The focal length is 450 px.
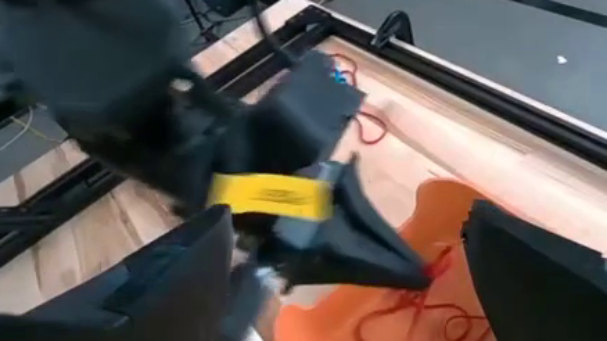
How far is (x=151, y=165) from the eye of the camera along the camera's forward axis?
0.752 ft

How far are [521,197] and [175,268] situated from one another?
0.441m

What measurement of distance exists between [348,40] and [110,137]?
545mm

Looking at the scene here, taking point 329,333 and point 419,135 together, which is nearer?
point 329,333

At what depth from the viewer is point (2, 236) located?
61.5 cm

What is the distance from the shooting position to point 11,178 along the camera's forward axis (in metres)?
0.728

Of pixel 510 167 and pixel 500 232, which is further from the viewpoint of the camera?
pixel 510 167

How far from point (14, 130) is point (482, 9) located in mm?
2545

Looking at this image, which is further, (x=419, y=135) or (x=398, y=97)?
(x=398, y=97)

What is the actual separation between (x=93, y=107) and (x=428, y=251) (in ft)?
1.135

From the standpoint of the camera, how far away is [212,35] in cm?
251.6

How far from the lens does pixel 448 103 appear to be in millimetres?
555

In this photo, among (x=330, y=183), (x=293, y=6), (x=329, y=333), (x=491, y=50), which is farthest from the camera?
(x=491, y=50)

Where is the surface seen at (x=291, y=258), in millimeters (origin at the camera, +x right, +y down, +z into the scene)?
(-5, 42, 218)

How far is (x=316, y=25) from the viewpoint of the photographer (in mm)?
726

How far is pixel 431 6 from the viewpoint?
2.202 m

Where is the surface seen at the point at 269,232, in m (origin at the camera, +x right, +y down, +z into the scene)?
(-0.016, 0.029, 0.220)

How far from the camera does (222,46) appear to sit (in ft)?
2.597

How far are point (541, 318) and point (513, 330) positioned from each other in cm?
1.0

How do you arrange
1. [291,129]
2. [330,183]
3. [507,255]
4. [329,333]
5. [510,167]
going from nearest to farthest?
[507,255]
[291,129]
[330,183]
[329,333]
[510,167]

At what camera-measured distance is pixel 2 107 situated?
2.678 feet

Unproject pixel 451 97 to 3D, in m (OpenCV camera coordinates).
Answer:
(0.186, -0.092, 0.560)

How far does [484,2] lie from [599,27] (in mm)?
524
